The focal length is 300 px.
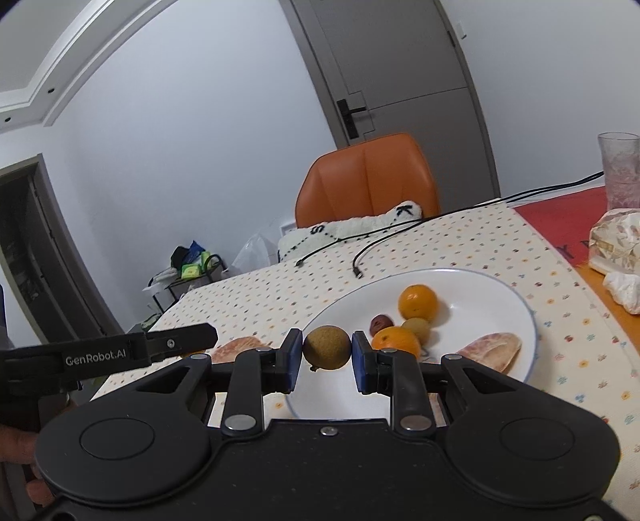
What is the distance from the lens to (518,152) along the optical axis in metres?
1.139

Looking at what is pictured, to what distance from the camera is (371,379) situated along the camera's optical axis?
95 mm

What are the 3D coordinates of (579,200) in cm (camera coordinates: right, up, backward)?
(44.4, 10.6, -36.4)

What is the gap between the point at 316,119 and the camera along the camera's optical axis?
1595 millimetres

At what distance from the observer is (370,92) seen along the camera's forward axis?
1.473 meters

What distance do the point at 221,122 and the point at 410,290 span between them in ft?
5.923

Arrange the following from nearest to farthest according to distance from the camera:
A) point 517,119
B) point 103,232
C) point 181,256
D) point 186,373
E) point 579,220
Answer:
point 186,373, point 579,220, point 517,119, point 181,256, point 103,232

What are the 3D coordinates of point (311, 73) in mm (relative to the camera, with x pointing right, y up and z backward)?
(-57, 1059, -1470)

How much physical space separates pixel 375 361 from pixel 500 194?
1.853 meters

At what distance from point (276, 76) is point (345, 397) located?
177.2 cm

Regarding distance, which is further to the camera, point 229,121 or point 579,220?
point 229,121

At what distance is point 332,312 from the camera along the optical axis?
305mm

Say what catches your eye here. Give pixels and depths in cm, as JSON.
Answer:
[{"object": "brown longan-like fruit", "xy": [327, 347], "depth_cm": 12.4}, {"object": "peeled pomelo wedge", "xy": [491, 350], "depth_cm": 18.4}]

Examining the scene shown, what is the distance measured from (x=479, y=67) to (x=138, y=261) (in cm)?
276.7

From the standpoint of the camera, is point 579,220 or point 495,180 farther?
point 495,180

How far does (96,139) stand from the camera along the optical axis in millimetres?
1805

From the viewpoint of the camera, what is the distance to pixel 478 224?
0.440 metres

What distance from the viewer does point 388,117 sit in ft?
4.983
